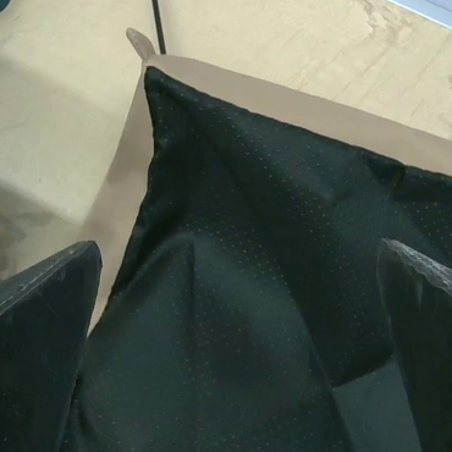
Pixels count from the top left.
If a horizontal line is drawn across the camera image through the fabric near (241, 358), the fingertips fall above it.
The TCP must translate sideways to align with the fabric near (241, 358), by 0.001 m to the right.
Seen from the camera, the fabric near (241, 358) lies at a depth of 0.340 m.
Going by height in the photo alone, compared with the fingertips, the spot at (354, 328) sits lower.
